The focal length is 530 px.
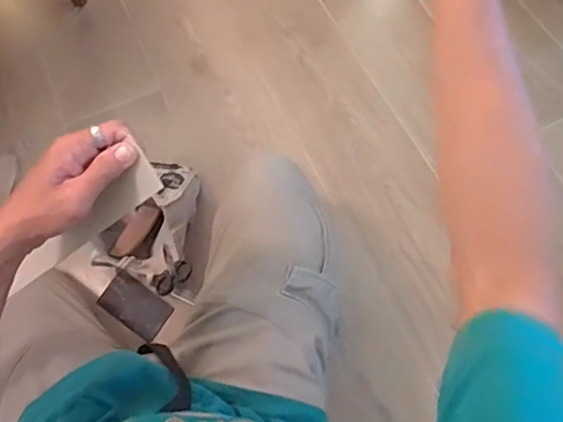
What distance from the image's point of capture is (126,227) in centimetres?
90.9

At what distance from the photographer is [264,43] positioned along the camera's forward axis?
3.696 ft

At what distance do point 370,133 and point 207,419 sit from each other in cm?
69.4

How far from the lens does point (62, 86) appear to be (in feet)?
3.556

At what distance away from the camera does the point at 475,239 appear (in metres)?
0.371

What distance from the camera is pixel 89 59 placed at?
1105mm

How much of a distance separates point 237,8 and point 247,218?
2.176 ft

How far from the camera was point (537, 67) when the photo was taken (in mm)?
1235

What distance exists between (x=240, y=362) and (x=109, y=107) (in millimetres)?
655

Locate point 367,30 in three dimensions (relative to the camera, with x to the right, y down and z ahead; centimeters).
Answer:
(18.7, -39.9, 110.9)

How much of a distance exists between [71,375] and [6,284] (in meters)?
0.212

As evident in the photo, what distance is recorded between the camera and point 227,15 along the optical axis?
1141 millimetres

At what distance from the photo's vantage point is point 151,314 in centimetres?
92.7

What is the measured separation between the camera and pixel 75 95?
1.067m

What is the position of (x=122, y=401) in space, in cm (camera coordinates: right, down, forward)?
(-16.4, 18.7, 56.4)

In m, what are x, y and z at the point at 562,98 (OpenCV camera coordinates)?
(0.596, -0.247, 1.128)

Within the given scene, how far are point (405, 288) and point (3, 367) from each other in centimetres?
61.5

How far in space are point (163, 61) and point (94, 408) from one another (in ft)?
2.456
